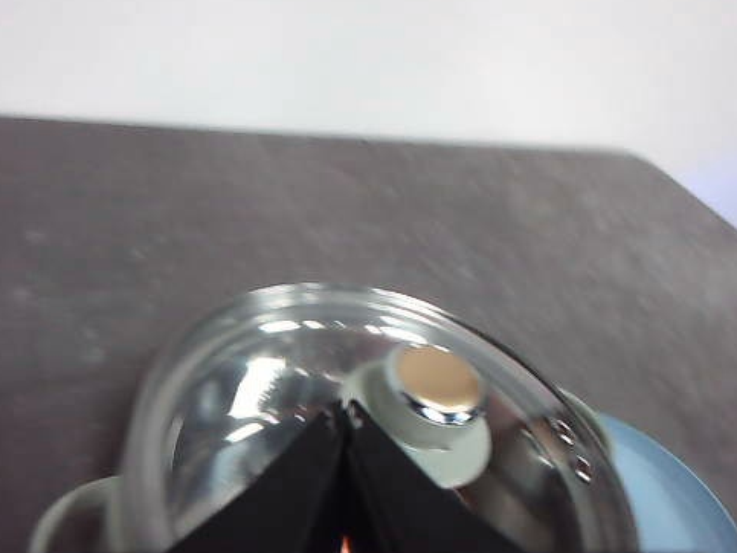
How far are you from the lid? Measure from the fingertips. Answer: ~0.26 metres
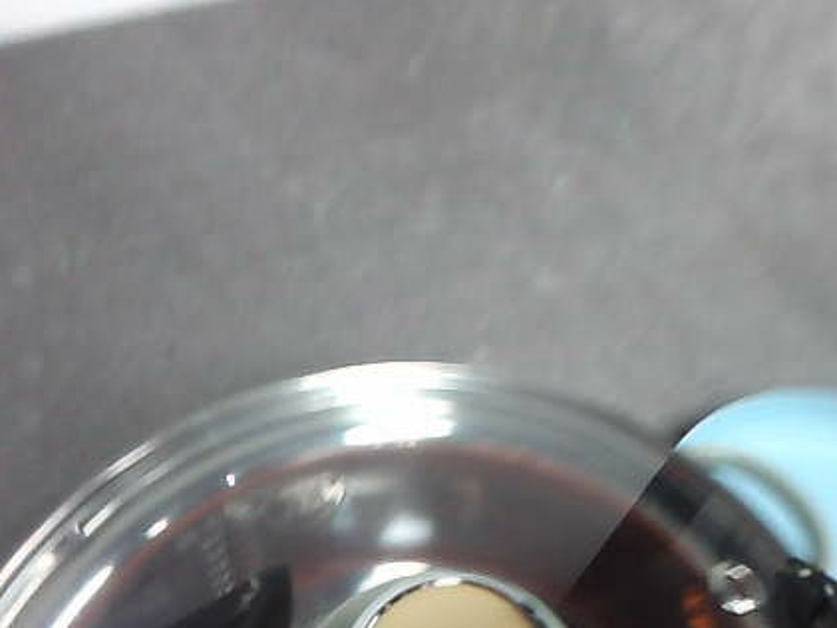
How far are you from the lid located at x=364, y=477? Measure from the fingertips. Answer: ~0.17 metres
